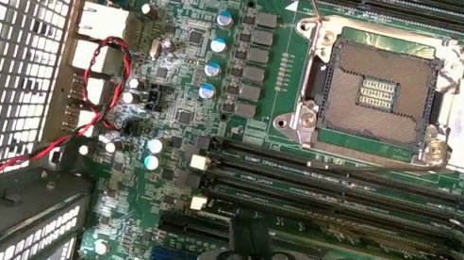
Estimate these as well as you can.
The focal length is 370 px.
the empty processor socket breadth = 58 millimeters
camera depth of the empty processor socket = 205 millimeters
